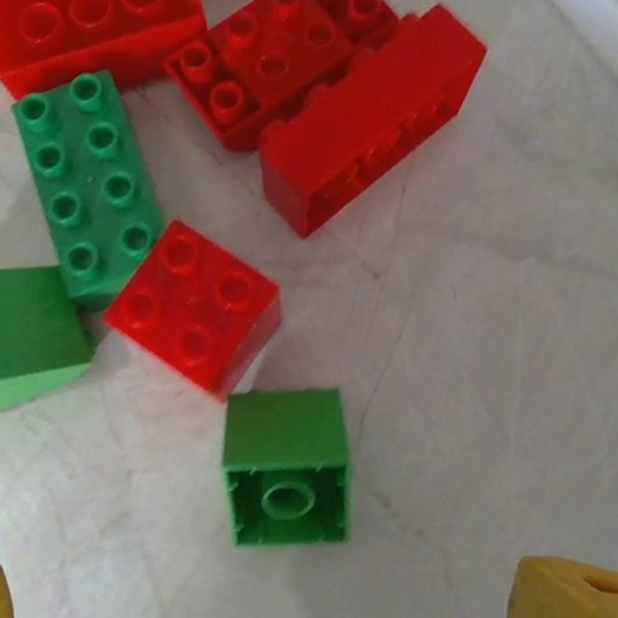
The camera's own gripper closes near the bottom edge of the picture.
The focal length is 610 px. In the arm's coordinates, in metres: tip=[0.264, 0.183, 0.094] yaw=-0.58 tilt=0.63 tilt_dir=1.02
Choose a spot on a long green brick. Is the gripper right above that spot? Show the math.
Long green brick: at (79, 140)
Spot straight below the gripper: (266, 541)
Offset right in the image: about -0.052 m
Offset up in the image: about 0.113 m
Image right, in the arm's axes = (cos(yaw), sin(yaw)) = (cos(-0.58), sin(-0.58)) = (0.836, -0.548)
Image up, in the arm's axes = (-sin(yaw), cos(yaw)) = (0.548, 0.836)
Move = offset right * image right + offset up * image up = -0.052 * (0.836, -0.548) + 0.113 * (0.548, 0.836) = (0.018, 0.123) m
Target = tip + move = (0.264, 0.183) + (0.018, 0.123) = (0.282, 0.306) m
Length of the move = sqrt(0.018^2 + 0.123^2) = 0.124 m
Lined up (within 0.02 m)? 0.124 >= 0.02, so no
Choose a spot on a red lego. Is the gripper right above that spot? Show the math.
Red lego: at (355, 127)
Spot straight below the gripper: (266, 541)
Offset right in the image: about 0.026 m
Offset up in the image: about 0.105 m
Image right, in the arm's axes = (cos(yaw), sin(yaw)) = (cos(-0.58), sin(-0.58)) = (0.836, -0.548)
Image up, in the arm's axes = (-sin(yaw), cos(yaw)) = (0.548, 0.836)
Move = offset right * image right + offset up * image up = 0.026 * (0.836, -0.548) + 0.105 * (0.548, 0.836) = (0.079, 0.074) m
Target = tip + move = (0.264, 0.183) + (0.079, 0.074) = (0.343, 0.257) m
Length of the move = sqrt(0.079^2 + 0.074^2) = 0.108 m
Lined up (within 0.02 m)? 0.108 >= 0.02, so no
